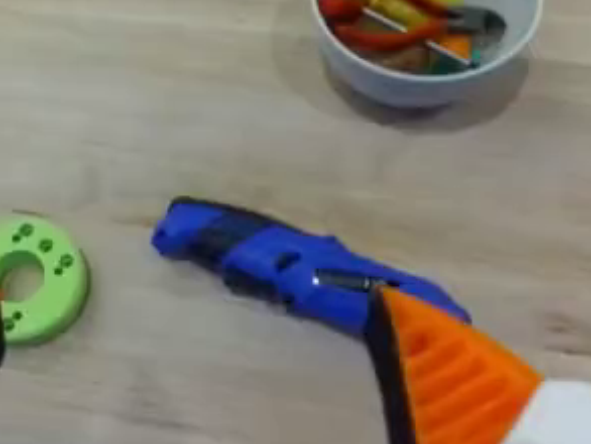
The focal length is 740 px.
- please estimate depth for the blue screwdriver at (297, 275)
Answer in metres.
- 0.460 metres
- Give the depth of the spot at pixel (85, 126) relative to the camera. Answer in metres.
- 0.549 metres
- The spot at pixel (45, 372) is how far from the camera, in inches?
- 18.2 inches
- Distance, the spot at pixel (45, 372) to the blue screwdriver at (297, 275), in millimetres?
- 176 millimetres
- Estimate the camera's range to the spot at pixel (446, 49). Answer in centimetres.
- 53.3 centimetres
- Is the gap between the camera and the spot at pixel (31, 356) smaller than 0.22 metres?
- No
